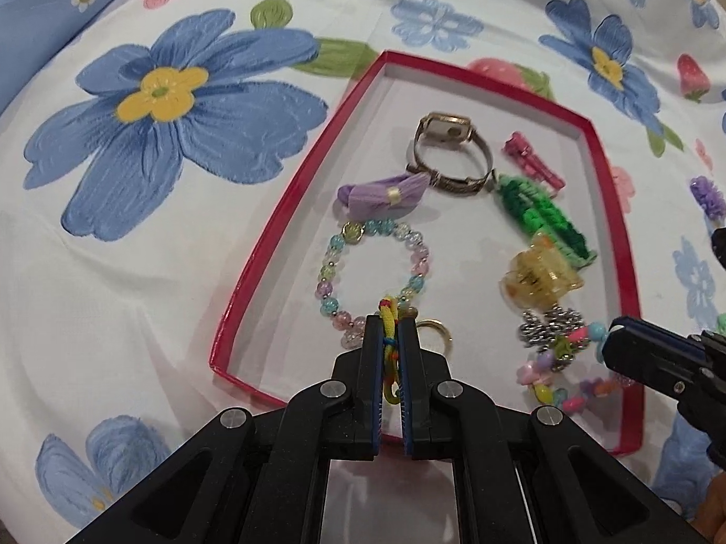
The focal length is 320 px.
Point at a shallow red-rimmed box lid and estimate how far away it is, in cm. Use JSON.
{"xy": [587, 119], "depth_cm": 25.6}
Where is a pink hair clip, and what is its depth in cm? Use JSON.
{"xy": [535, 161], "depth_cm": 22.9}
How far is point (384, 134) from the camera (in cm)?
22.4
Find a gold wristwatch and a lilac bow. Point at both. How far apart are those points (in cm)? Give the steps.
Gold wristwatch: pixel (448, 151), depth ≈ 23.0 cm
Lilac bow: pixel (385, 198), depth ≈ 17.5 cm
Offset in the image plane ≈ 6.4 cm
Depth offset = 23.0 - 17.5 = 5.5 cm
Total distance = √(offset in the image plane² + depth offset²) = √(6.4² + 5.5²) = 8.4 cm
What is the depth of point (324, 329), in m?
0.147
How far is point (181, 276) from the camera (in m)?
0.137
